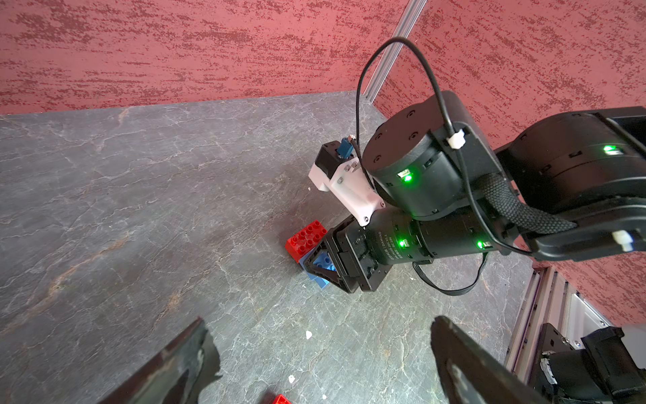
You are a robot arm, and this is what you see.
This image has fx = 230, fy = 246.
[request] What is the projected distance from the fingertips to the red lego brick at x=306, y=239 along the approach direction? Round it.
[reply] approx. 21cm
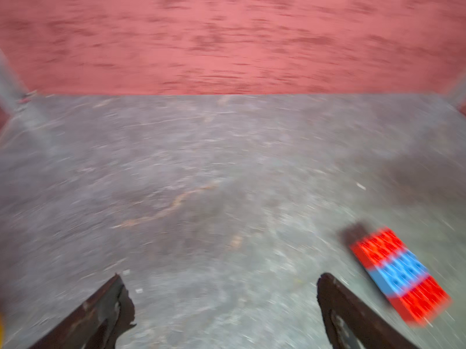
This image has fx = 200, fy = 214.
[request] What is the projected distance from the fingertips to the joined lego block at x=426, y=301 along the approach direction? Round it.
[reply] approx. 9cm
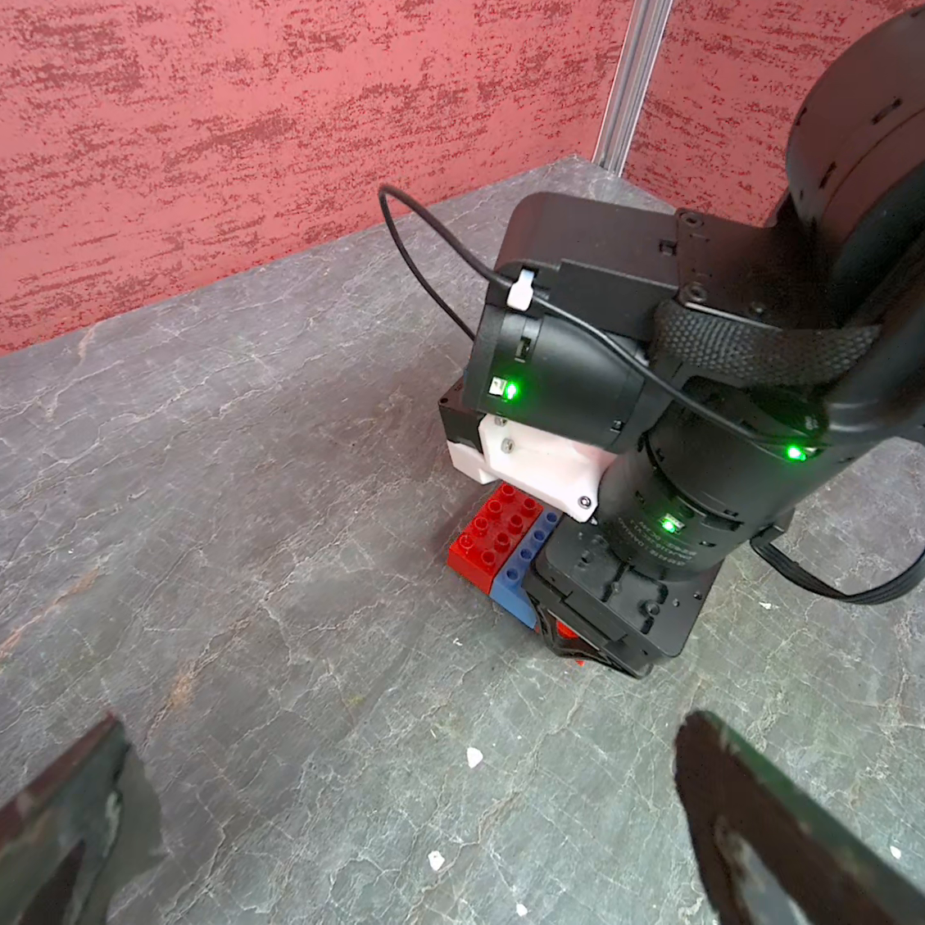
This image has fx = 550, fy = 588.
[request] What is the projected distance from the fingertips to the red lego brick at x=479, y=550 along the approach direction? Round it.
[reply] approx. 21cm
